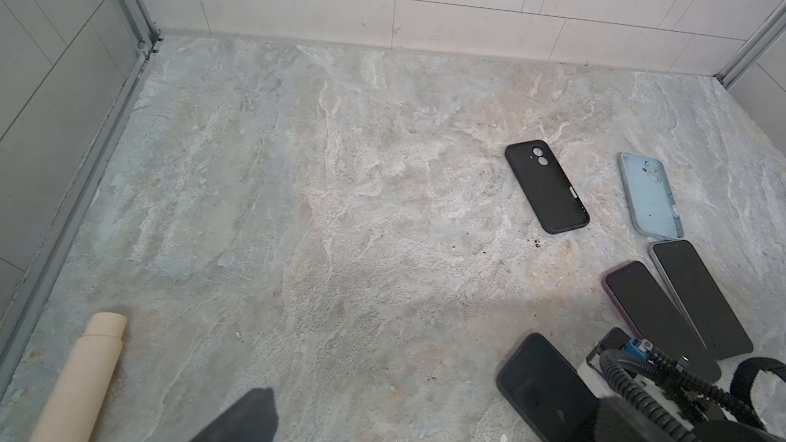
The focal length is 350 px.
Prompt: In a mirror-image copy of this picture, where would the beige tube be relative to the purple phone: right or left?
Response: right

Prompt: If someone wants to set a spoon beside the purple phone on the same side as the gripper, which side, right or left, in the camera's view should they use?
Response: left

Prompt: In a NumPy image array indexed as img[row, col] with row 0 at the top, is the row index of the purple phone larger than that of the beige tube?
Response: no

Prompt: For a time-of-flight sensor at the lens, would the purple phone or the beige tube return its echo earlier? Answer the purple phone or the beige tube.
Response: the beige tube

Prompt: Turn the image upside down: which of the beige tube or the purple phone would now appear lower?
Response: the purple phone

